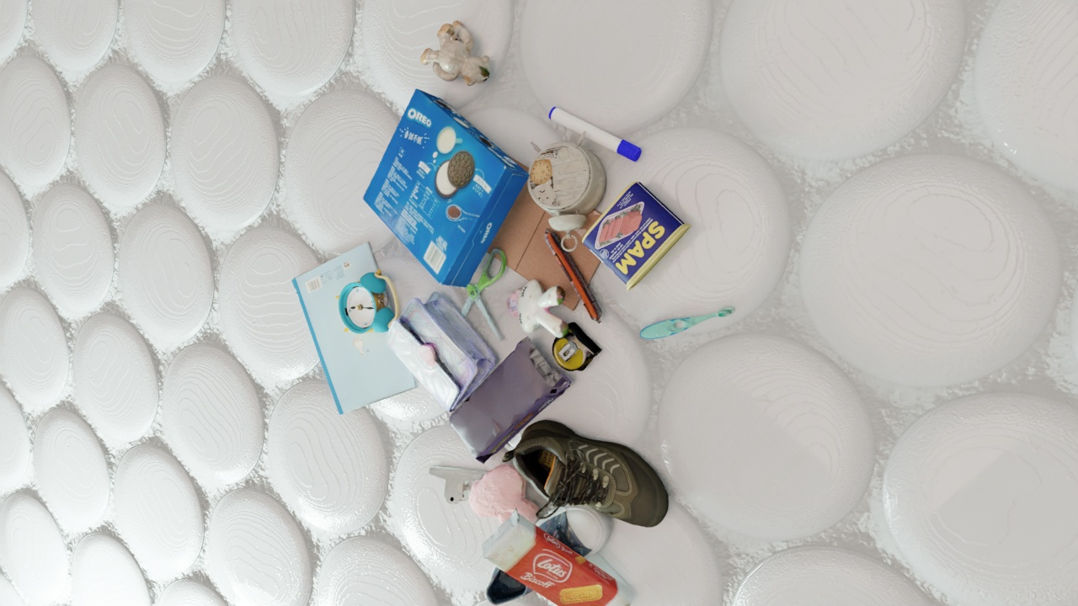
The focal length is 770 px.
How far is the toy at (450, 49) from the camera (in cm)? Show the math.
Endpoints: (437, 33), (489, 77)
Actual size ≈ 9.8 cm
Apparent size = √((489 − 437)² + (77 − 33)²) = 68 px
Distance from the camera = focal length × actual size / apparent size = 770 × 9.8 / 68 = 111.0 cm
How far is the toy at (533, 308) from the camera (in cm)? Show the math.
Endpoints: (507, 301), (563, 301)
Actual size ≈ 8.0 cm
Apparent size = 563 − 507 = 56 px
Distance from the camera = focal length × actual size / apparent size = 770 × 8.0 / 56 = 110.0 cm
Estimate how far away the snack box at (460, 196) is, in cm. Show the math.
Endpoints: (478, 129), (410, 253)
Actual size ≈ 20.6 cm
Apparent size = √((478 − 410)² + (253 − 129)²) = 141 px
Distance from the camera = focal length × actual size / apparent size = 770 × 20.6 / 141 = 112.5 cm
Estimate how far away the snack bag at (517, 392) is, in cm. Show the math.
Endpoints: (464, 443), (547, 360)
Actual size ≈ 17.5 cm
Apparent size = √((547 − 464)² + (443 − 360)²) = 117 px
Distance from the camera = focal length × actual size / apparent size = 770 × 17.5 / 117 = 115.2 cm
